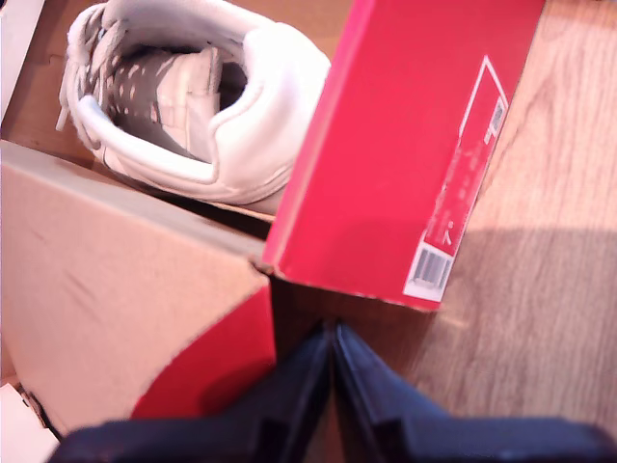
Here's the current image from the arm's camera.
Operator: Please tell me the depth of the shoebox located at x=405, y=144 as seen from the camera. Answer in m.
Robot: 0.119 metres.
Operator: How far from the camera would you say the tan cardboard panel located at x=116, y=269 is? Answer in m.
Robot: 0.151 metres.
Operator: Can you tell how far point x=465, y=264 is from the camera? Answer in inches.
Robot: 7.3 inches.
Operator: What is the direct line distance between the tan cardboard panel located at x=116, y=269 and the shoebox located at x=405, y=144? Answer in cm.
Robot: 10.5 centimetres.
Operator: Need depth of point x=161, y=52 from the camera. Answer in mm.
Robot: 250 millimetres.
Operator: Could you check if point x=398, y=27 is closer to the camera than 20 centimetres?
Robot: Yes.
